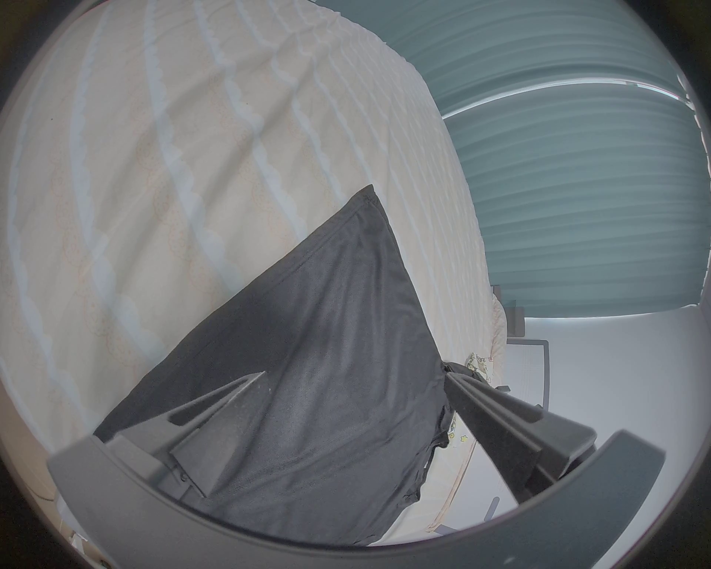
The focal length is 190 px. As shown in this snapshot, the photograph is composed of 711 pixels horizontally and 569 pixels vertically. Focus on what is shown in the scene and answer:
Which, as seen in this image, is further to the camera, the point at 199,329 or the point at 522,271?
the point at 522,271

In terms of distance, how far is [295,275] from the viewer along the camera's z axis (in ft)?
0.546

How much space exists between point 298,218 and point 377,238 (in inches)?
4.33

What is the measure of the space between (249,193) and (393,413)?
34.2cm

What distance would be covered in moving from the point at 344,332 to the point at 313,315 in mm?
45

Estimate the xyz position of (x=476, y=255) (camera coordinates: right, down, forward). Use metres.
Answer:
(0.581, -0.142, 0.822)

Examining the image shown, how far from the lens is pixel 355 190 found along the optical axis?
0.233 metres

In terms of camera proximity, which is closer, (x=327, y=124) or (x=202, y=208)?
(x=202, y=208)

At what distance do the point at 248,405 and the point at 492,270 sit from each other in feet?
6.059

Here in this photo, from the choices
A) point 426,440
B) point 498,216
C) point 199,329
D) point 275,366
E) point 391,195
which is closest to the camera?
point 199,329

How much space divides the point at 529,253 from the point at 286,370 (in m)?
1.752

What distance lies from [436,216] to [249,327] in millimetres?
461

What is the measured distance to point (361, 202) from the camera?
0.234 m

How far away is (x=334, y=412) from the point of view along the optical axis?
18.8 centimetres

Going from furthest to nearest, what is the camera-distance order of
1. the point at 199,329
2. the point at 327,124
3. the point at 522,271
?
the point at 522,271, the point at 327,124, the point at 199,329

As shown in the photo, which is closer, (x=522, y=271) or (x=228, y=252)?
(x=228, y=252)

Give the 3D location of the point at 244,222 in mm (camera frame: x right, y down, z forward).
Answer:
(-88, -50, 136)

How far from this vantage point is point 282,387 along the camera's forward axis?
0.148m

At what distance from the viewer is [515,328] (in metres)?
1.337

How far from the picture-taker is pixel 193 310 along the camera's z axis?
10.8 centimetres

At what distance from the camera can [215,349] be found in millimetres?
114

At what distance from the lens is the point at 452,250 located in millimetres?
514

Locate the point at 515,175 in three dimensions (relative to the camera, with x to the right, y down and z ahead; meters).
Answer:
(1.064, -0.722, 0.928)
